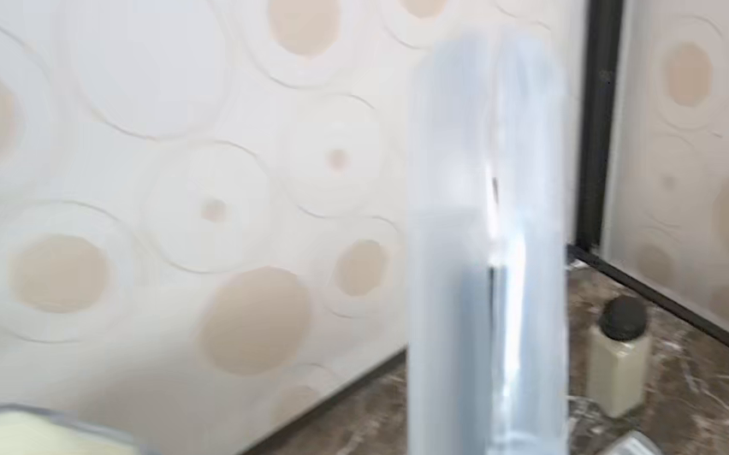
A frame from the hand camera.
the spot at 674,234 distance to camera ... 634 mm.
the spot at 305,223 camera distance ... 543 mm.
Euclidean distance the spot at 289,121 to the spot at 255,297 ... 149 mm.
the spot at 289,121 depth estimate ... 500 mm.
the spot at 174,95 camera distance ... 454 mm.
